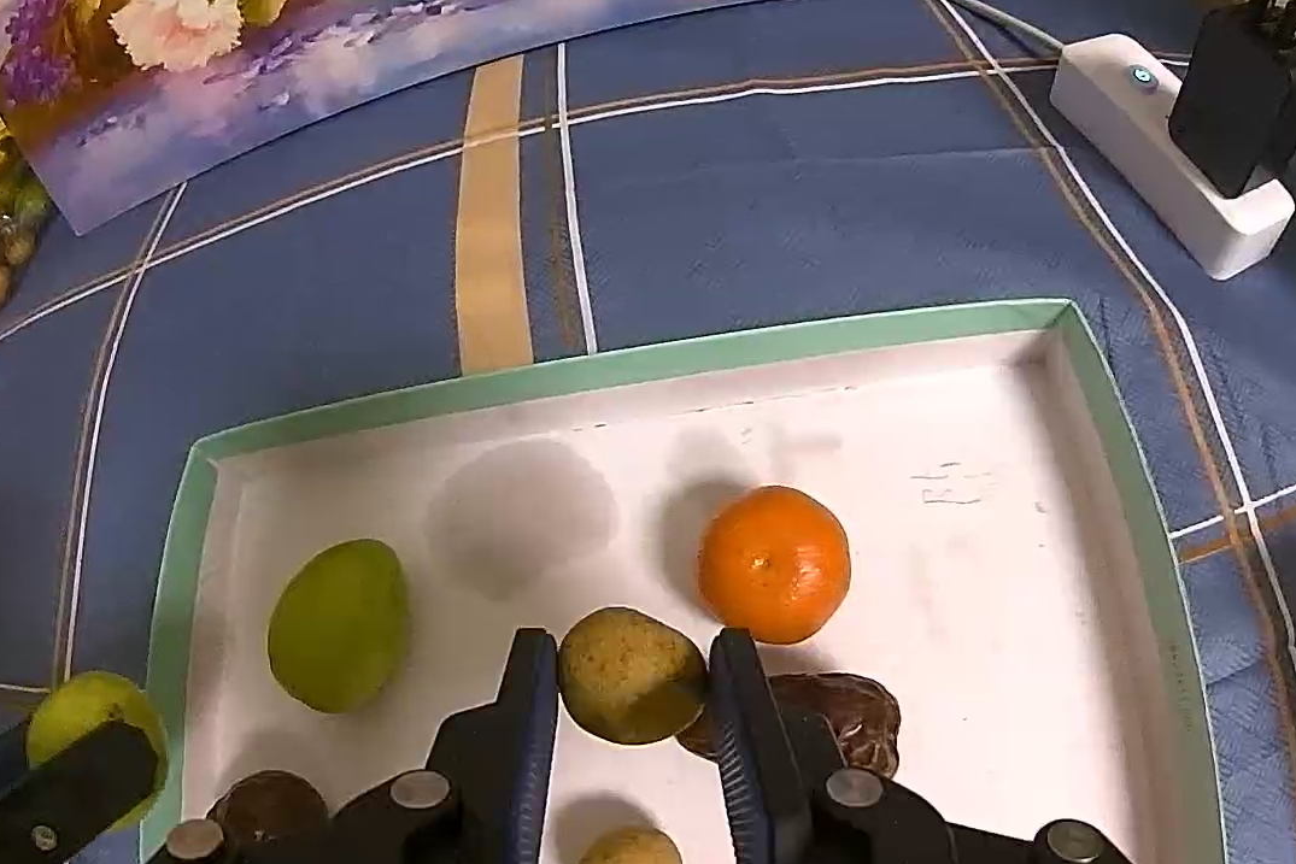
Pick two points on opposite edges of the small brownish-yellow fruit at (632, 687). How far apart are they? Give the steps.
True span ≈ 2.3 cm
Opposite edges: (632, 609), (632, 745)
Apparent span = 745 - 609 = 136 px
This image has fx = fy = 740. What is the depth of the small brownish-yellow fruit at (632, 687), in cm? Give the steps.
Distance from the camera = focal length · true span / apparent span = 740 · 2.3 / 136 = 12.5 cm
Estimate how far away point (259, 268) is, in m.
0.30
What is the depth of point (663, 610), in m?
0.20
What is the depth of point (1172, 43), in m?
0.27
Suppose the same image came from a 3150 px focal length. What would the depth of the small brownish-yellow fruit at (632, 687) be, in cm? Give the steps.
Distance from the camera = focal length · true span / apparent span = 3150 · 2.3 / 136 = 53.3 cm
